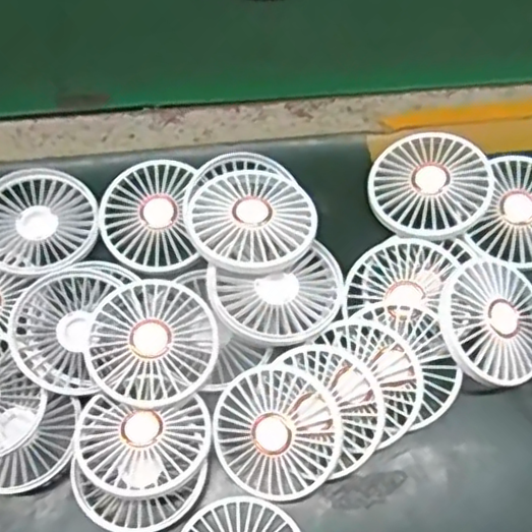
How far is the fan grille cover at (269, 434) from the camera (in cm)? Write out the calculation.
Edges: (274, 363), (274, 502)
Actual span ≈ 9.1 cm
Apparent span = 502 - 363 = 139 px
Focal length ≈ 640 px
Depth = focal length × actual span / apparent span = 640 × 9.1 / 139 = 41.9 cm
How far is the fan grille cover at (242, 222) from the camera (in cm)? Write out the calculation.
Edges: (184, 222), (318, 222)
Actual span ≈ 9.3 cm
Apparent span = 318 - 184 = 134 px
Depth = focal length × actual span / apparent span = 640 × 9.3 / 134 = 44.4 cm
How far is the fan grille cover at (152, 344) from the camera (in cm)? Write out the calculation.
Edges: (87, 343), (219, 343)
Actual span ≈ 9.0 cm
Apparent span = 219 - 87 = 132 px
Depth = focal length × actual span / apparent span = 640 × 9.0 / 132 = 43.6 cm
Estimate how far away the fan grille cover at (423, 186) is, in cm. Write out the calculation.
Edges: (367, 186), (494, 186)
Actual span ≈ 9.3 cm
Apparent span = 494 - 367 = 127 px
Depth = focal length × actual span / apparent span = 640 × 9.3 / 127 = 46.9 cm
